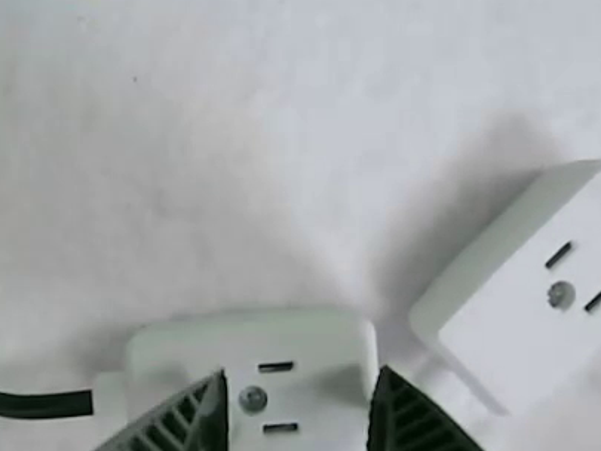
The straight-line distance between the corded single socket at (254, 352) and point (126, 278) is 3.3 centimeters.
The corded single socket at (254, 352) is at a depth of 12.3 centimeters.
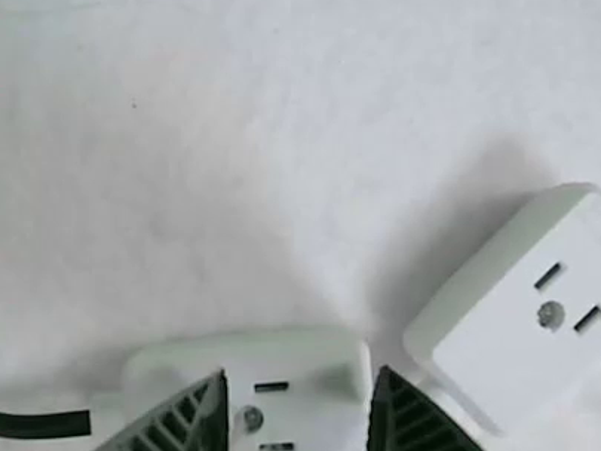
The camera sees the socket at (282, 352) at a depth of 12.6 centimeters.
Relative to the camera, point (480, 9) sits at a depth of 14.5 centimeters.
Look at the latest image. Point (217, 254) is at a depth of 14.0 centimeters.
